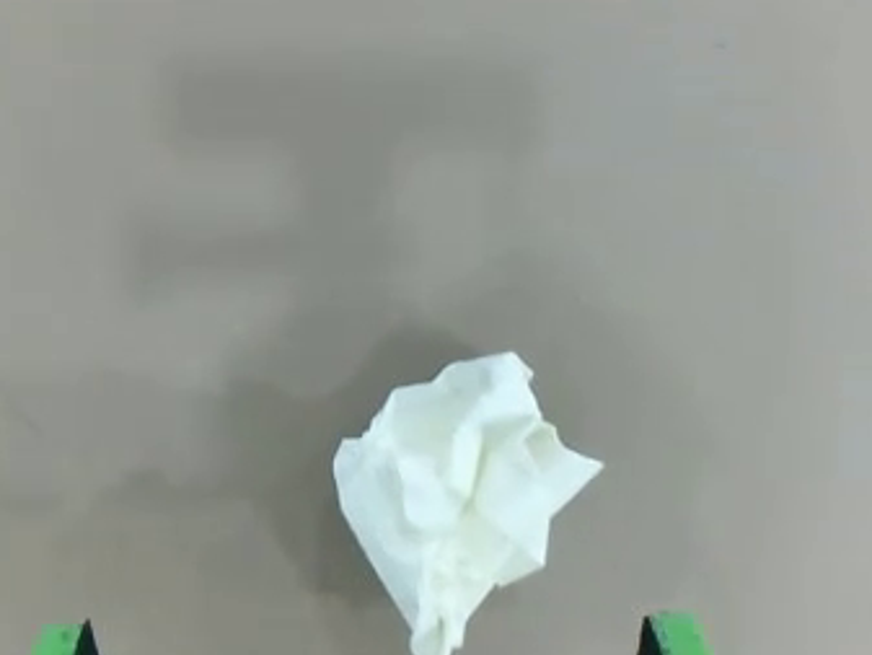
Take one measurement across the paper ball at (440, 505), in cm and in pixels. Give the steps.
True size ~ 4.6 cm
Opposite edges: (376, 570), (539, 407)
Size in the image = sqrt((539 - 376)**2 + (570 - 407)**2) = 231 px
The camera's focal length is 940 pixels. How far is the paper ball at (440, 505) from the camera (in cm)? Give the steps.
Distance = focal length * true size / size in the image = 940 * 4.6 / 231 = 18.7 cm
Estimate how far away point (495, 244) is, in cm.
20.3
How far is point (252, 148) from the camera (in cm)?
19.5
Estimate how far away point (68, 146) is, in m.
0.191
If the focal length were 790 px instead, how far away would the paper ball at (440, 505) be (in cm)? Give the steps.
Distance = focal length * true size / size in the image = 790 * 4.6 / 231 = 15.7 cm
